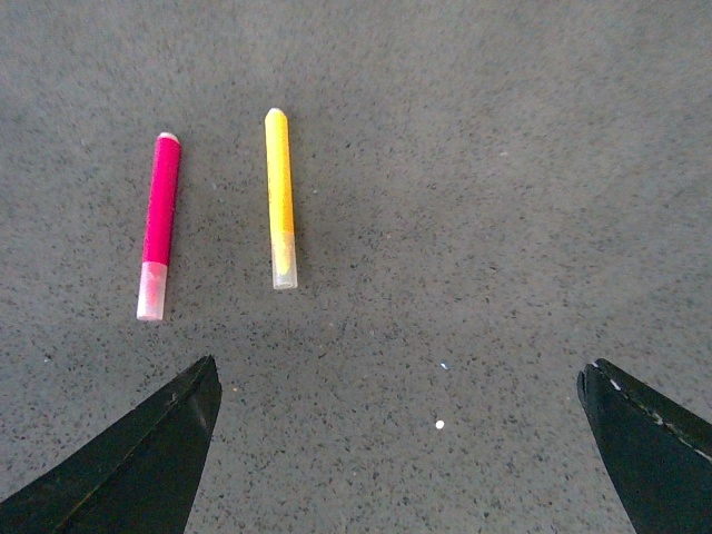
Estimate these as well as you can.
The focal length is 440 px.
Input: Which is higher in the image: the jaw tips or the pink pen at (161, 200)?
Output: In the image, the pink pen at (161, 200) appears higher than the jaw tips.
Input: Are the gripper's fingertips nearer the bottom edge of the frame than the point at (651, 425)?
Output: No.
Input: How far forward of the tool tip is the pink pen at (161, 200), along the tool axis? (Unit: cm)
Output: To be level with the pink pen at (161, 200), the gripper must still advance 20.4 centimeters.
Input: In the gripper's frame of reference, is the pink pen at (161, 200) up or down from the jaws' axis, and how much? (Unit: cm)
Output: The up/down offset of the pink pen at (161, 200) from the tool axis, in gripper coordinates, is 3.7 centimeters down.
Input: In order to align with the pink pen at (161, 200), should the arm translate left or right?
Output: Compared with the jaws, the pink pen at (161, 200) is off to the left.
